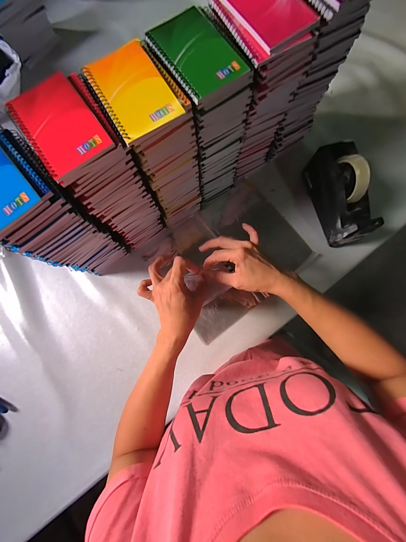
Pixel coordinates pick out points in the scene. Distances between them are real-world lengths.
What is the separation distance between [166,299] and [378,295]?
5.247 feet

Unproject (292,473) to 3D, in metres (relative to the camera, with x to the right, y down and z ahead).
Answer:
(0.070, 0.160, 0.168)

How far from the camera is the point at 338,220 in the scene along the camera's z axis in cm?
45.3

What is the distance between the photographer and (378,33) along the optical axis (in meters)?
0.595

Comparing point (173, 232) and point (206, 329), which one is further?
point (173, 232)

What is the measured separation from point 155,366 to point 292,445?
0.618 feet

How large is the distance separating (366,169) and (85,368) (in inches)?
26.95

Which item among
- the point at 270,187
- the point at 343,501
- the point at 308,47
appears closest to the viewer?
the point at 343,501

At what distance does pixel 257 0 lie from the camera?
11.11 inches

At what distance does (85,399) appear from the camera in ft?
1.467

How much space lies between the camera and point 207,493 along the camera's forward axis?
18.0 cm

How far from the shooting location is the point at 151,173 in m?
0.329

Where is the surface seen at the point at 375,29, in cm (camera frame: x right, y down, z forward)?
(48.3, -67.6, 59.7)

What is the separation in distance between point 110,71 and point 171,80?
0.079m

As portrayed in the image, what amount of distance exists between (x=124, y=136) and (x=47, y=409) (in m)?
0.537

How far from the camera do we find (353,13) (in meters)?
0.294

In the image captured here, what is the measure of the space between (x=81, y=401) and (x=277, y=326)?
1.453ft

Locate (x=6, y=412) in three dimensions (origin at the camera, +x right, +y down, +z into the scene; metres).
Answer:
(-0.404, 0.290, 0.438)

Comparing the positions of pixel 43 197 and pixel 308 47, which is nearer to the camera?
pixel 43 197

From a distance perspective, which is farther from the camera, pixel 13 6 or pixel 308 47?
pixel 13 6

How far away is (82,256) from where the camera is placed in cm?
38.4

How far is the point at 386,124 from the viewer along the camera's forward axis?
514 millimetres

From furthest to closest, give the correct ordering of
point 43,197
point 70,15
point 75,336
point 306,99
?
point 70,15
point 75,336
point 306,99
point 43,197
